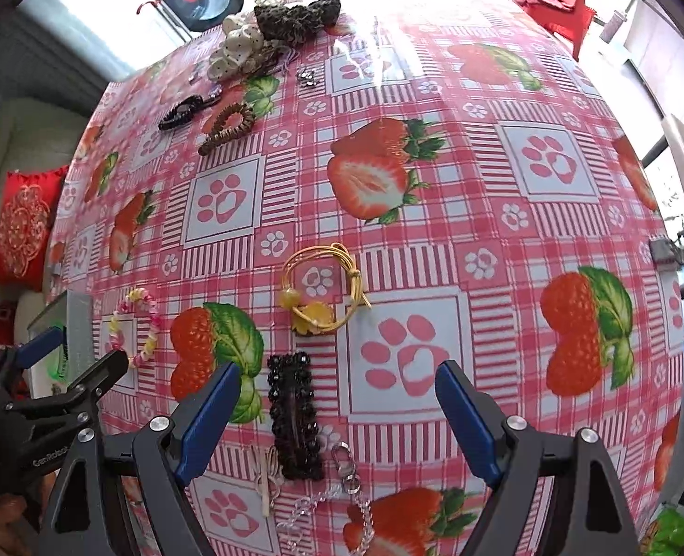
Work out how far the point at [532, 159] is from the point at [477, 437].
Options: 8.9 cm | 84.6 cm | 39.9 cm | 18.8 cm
18.8 cm
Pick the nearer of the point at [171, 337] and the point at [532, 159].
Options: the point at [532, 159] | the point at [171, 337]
the point at [532, 159]
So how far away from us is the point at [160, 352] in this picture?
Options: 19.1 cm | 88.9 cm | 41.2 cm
19.1 cm
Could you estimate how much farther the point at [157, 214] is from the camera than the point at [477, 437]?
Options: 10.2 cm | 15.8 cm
15.8 cm
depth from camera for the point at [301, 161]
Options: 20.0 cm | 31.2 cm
20.0 cm
